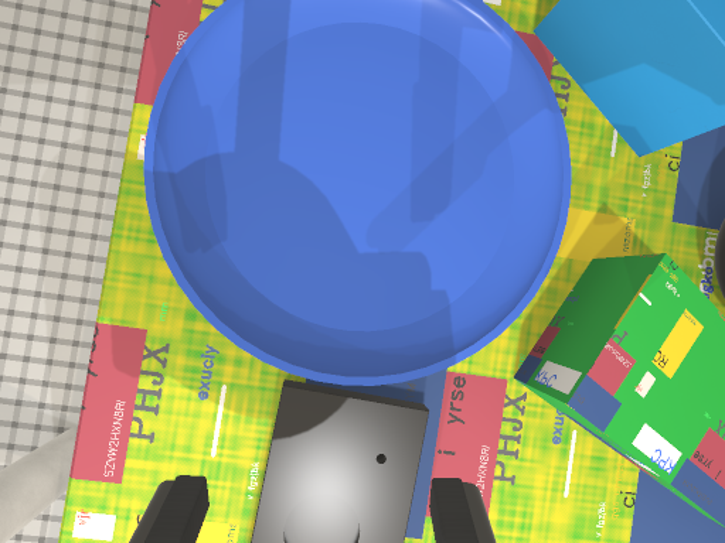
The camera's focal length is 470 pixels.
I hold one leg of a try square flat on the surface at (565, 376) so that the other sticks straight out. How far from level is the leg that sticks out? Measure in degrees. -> 0 degrees
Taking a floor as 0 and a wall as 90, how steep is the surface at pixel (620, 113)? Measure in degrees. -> 90 degrees
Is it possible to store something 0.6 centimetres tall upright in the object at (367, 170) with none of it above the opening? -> Yes
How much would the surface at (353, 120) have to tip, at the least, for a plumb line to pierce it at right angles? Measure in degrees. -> 0 degrees
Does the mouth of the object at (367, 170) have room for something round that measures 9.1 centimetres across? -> Yes
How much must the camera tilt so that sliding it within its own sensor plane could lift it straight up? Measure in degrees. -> 84 degrees
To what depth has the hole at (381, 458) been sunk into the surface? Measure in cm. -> 0.5 centimetres
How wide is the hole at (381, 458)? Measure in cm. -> 0.4 centimetres
